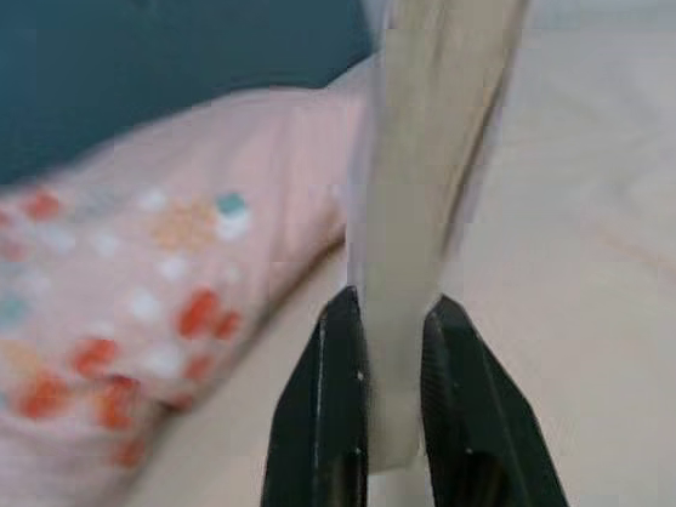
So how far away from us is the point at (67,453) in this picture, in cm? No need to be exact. About 33 cm.
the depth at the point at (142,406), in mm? The depth is 360 mm.
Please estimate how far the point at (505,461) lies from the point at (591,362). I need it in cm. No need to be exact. Looks like 30 cm.
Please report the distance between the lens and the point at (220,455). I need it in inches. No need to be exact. The camera is 14 in from the point at (220,455).
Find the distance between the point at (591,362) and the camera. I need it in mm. It's about 323 mm away.
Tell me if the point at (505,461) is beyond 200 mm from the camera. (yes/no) No.
